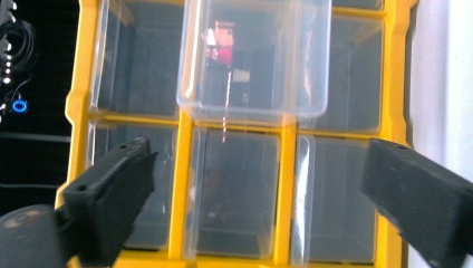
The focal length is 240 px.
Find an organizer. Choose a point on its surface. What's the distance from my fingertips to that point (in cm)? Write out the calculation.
Where the fingertips would meet: at (257, 150), depth ≈ 11.4 cm
Organizer: at (257, 203), depth ≈ 22.3 cm
Forward = object depth - fingertip depth = 22.3 - 11.4 = 10.9 cm
Right of the fingertips ≈ 0.9 cm
Down from the fingertips ≈ 5.7 cm
Distance = sqrt(forward^2 + right^2 + down^2) = sqrt(10.9^2 + 0.9^2 + 5.7^2) = 12.3 cm
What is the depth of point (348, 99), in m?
0.231
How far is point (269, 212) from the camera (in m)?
0.222
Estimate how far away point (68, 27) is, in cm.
214.3
